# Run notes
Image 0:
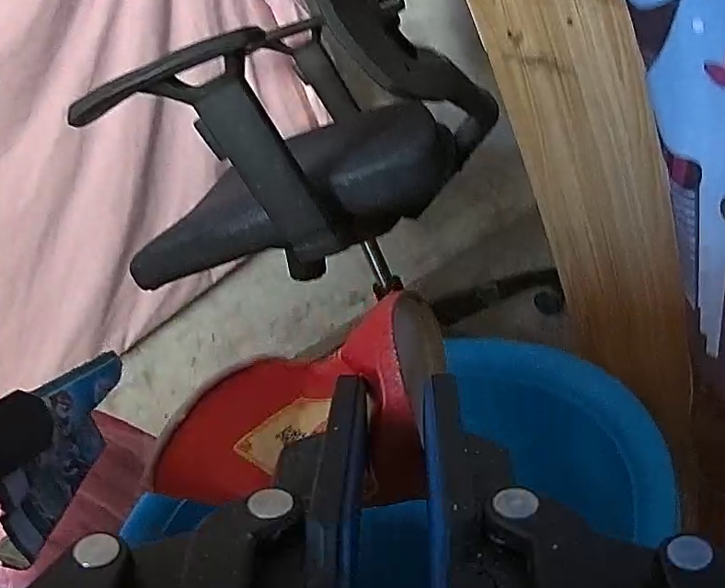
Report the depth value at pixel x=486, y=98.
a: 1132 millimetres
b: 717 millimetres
b
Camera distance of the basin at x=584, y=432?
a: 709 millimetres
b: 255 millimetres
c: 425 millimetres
b
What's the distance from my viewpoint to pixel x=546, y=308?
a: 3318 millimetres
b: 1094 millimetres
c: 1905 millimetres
b
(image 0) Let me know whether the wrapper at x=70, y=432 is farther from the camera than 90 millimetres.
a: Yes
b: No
a
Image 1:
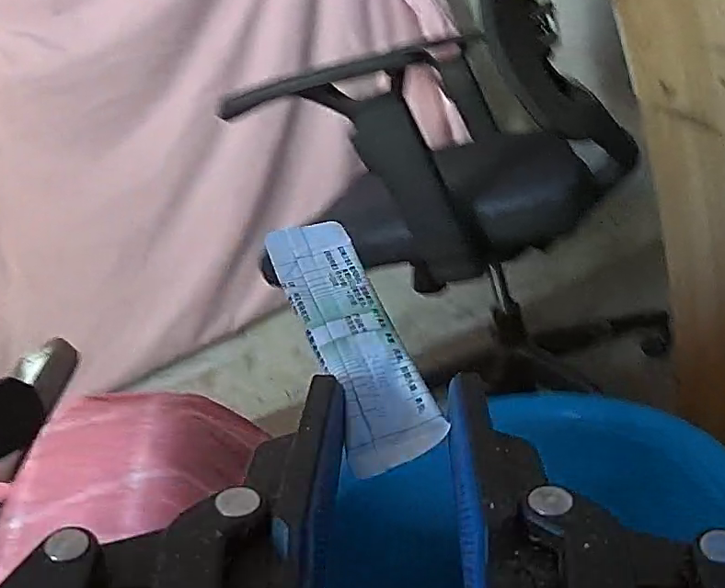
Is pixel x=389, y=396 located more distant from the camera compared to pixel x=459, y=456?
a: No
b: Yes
b
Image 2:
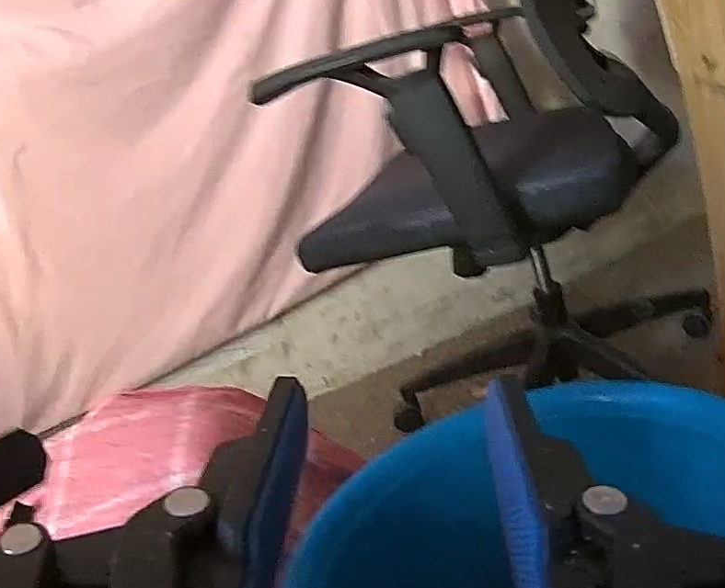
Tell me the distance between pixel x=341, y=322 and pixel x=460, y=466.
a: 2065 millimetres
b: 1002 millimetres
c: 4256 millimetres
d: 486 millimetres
b
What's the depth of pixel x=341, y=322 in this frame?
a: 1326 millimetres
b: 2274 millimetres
a
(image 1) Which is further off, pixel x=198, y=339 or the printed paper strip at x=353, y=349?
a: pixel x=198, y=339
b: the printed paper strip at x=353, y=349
a
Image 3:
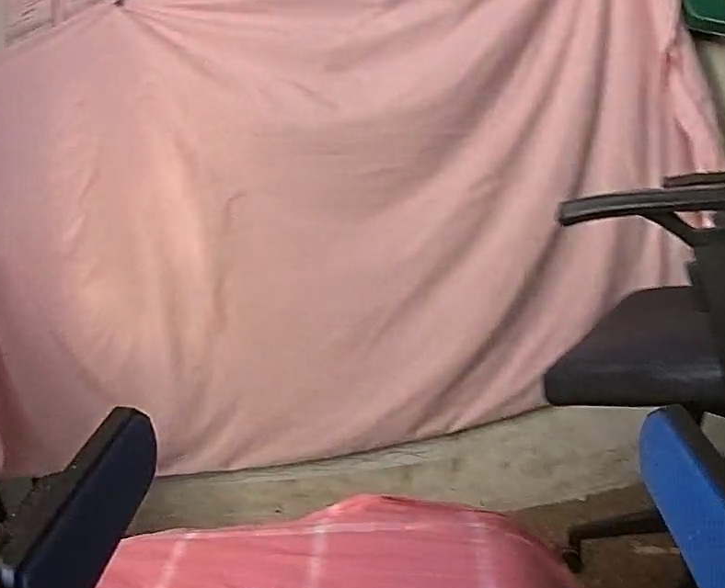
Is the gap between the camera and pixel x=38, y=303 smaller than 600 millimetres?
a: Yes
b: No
b
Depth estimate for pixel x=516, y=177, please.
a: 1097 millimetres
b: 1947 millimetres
a
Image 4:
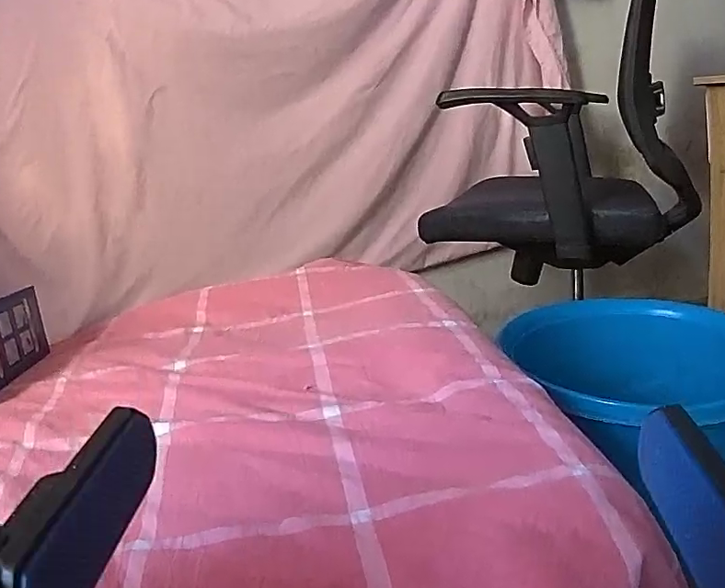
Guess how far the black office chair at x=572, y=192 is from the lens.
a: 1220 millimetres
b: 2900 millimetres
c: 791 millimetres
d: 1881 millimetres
c
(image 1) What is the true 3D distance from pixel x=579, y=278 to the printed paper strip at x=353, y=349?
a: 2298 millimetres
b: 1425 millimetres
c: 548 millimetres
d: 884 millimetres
b
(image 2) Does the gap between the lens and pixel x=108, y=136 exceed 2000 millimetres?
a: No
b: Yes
a
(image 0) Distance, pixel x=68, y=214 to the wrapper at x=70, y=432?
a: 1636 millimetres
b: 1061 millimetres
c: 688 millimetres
b
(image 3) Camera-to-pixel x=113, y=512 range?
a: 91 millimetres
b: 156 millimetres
a
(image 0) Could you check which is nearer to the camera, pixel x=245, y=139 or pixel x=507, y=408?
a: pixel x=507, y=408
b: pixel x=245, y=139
a
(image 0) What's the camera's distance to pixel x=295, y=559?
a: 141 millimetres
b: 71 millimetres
b
